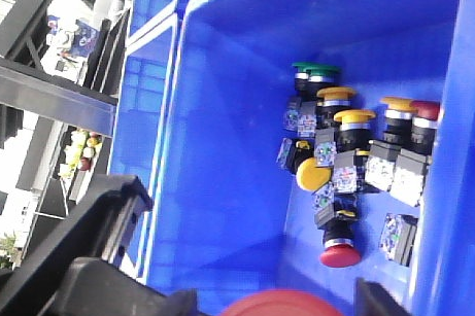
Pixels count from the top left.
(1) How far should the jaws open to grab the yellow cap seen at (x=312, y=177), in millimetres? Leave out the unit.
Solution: 32
